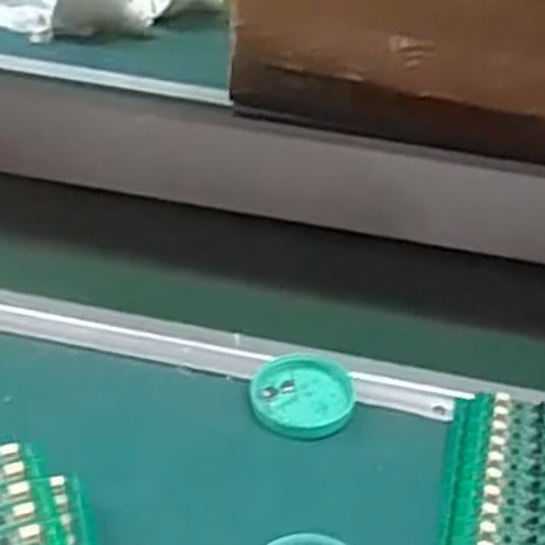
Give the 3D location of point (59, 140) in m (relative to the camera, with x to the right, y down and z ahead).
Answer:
(-0.215, -0.132, 0.886)

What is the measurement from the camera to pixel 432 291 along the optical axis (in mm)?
868

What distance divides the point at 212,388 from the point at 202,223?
0.36m

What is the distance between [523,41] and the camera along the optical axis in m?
0.80

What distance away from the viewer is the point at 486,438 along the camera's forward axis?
513mm

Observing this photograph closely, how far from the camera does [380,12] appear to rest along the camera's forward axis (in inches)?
32.44

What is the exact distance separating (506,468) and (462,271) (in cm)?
38.6

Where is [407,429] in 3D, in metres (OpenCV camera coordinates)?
(0.087, 0.101, 0.541)

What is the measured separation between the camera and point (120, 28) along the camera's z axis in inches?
42.78

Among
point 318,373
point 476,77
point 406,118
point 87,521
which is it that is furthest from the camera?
point 406,118

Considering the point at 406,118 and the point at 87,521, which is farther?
the point at 406,118

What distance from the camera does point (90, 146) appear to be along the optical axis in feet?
2.91

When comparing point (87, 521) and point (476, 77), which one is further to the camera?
point (476, 77)

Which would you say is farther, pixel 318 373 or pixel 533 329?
pixel 533 329

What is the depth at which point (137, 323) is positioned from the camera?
60.4cm

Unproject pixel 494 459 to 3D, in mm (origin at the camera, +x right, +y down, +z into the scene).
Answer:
(131, 111, 497)

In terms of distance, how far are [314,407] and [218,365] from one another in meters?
0.07

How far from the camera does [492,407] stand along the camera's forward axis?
1.763 feet

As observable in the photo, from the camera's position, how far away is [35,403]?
1.770 ft

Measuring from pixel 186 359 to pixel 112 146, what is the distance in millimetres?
379

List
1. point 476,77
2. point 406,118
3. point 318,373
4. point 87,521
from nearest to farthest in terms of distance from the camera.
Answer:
point 87,521 < point 318,373 < point 476,77 < point 406,118

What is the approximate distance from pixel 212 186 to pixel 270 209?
0.06 meters

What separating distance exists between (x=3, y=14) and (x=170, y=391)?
737 mm
